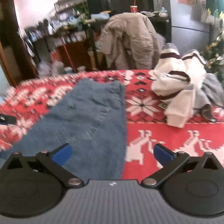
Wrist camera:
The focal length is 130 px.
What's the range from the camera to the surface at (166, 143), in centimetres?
23.8 centimetres
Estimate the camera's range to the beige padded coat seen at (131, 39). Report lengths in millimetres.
898 millimetres
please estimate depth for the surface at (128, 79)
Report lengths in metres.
0.462 metres
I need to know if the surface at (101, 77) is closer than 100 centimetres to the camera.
Yes
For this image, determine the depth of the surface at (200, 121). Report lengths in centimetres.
25.8 centimetres
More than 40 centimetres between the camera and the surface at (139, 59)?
Yes
